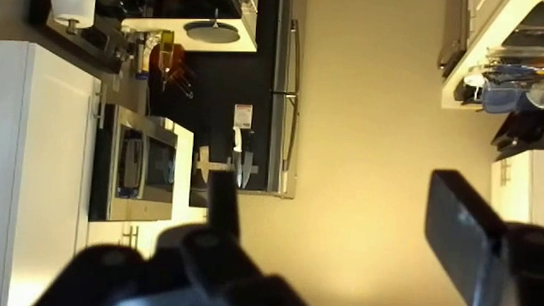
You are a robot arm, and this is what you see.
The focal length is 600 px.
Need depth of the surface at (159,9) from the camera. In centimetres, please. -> Estimated at 260.8 centimetres.
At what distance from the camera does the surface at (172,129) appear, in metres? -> Depth: 2.616 metres.
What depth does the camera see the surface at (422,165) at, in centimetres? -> 386.2 centimetres from the camera.
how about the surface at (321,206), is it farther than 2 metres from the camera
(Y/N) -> Y
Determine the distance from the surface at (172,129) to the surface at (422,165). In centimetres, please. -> They're about 186.3 centimetres apart.
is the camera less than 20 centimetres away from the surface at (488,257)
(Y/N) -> Y
